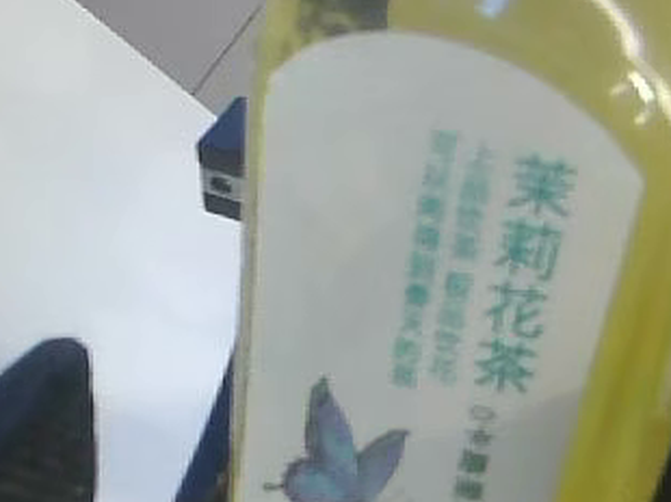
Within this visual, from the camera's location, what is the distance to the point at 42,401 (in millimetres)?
105

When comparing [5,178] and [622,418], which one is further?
[5,178]

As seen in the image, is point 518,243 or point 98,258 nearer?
point 518,243

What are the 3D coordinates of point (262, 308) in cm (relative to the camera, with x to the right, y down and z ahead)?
(-1.0, 0.8, 14.7)

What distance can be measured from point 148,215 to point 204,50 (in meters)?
0.702

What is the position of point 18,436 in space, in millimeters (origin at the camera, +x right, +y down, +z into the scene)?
(-28, 16, 99)

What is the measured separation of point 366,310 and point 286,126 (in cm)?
2.5

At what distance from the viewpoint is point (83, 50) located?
2.401 ft

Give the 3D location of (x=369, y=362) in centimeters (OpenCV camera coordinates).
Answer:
(0.4, 1.4, 13.8)

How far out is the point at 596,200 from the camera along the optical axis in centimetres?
11.8

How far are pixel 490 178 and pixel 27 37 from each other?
0.634 m

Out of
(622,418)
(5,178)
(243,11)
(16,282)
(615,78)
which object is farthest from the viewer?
(243,11)

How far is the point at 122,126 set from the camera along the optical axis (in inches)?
27.28

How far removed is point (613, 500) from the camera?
146mm

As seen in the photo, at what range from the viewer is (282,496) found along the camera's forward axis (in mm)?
157

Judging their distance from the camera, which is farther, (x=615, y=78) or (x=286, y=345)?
(x=286, y=345)

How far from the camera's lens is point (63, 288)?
54.9 centimetres

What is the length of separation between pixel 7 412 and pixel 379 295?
48 millimetres

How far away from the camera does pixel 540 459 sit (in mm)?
139

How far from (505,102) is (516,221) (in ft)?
0.046

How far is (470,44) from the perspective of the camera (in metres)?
0.116

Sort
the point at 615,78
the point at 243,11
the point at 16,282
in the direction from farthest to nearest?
the point at 243,11 > the point at 16,282 > the point at 615,78

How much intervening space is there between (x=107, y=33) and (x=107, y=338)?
0.312m
